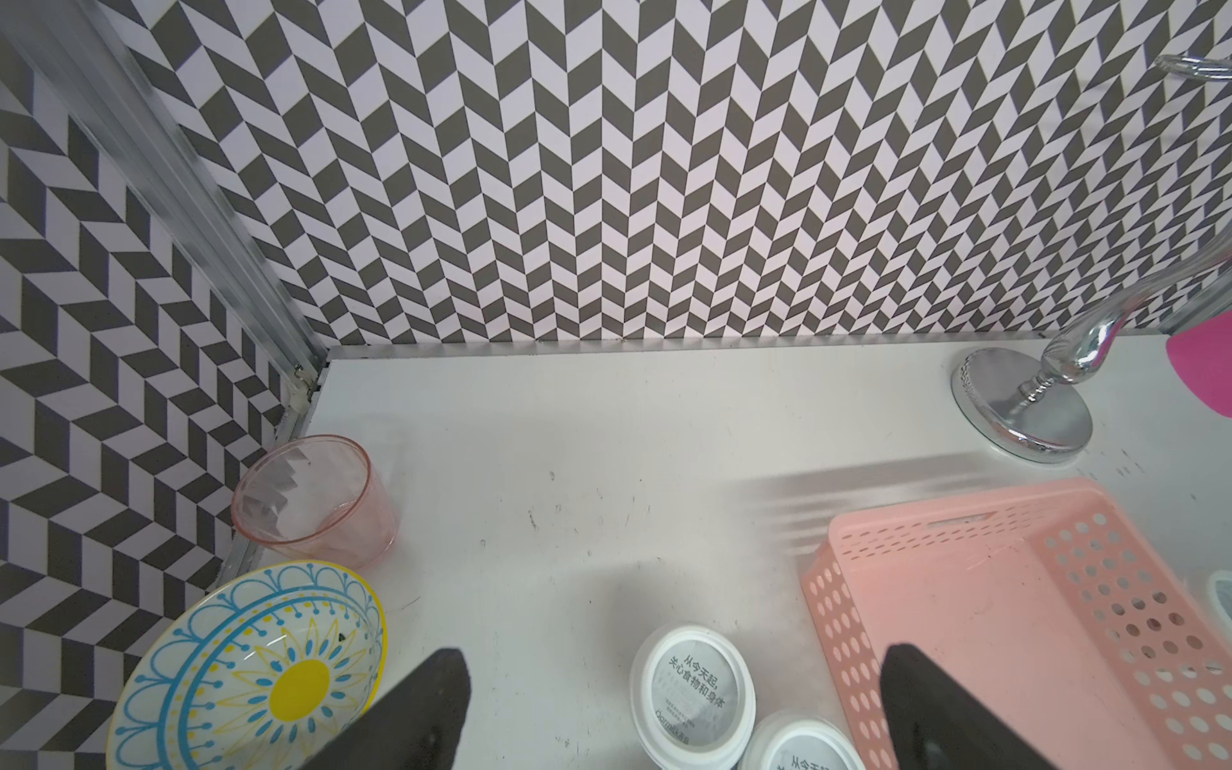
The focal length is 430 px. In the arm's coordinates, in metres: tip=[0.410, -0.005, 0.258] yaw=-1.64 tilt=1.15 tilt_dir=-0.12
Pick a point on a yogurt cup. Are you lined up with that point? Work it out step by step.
Yogurt cup: pixel (693, 693)
Where the gripper would land if it went straight down: (602, 736)
Error right in the picture ≈ 0.049 m
Error up in the picture ≈ 0.014 m
Picture right, in the arm's axes = (cos(yaw), sin(yaw)) = (cos(-1.64), sin(-1.64)) = (-0.069, -0.998)
Picture up, in the arm's axes = (-sin(yaw), cos(yaw)) = (0.998, -0.069)
Move = error right × picture right + error up × picture up = 0.049 × (-0.069, -0.998) + 0.014 × (0.998, -0.069) = (0.011, -0.050) m
New position = tip + move = (0.410, -0.005) + (0.011, -0.050) = (0.421, -0.055) m
Length of the move = √(0.011² + (-0.050)²) = 0.051 m
Lined up (within 0.02 m)? 0.051 ≥ 0.02, so no
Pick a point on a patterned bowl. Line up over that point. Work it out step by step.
Patterned bowl: pixel (260, 672)
Where the gripper would land if it went straight down: (602, 736)
Error right in the picture ≈ -0.215 m
Error up in the picture ≈ 0.028 m
Picture right, in the arm's axes = (cos(yaw), sin(yaw)) = (cos(-1.64), sin(-1.64)) = (-0.069, -0.998)
Picture up, in the arm's axes = (-sin(yaw), cos(yaw)) = (0.998, -0.069)
Move = error right × picture right + error up × picture up = -0.215 × (-0.069, -0.998) + 0.028 × (0.998, -0.069) = (0.043, 0.213) m
New position = tip + move = (0.410, -0.005) + (0.043, 0.213) = (0.453, 0.208) m
Length of the move = √(0.043² + 0.213²) = 0.217 m
Lined up before moving (within 0.02 m)? 0.217 ≥ 0.02, so no
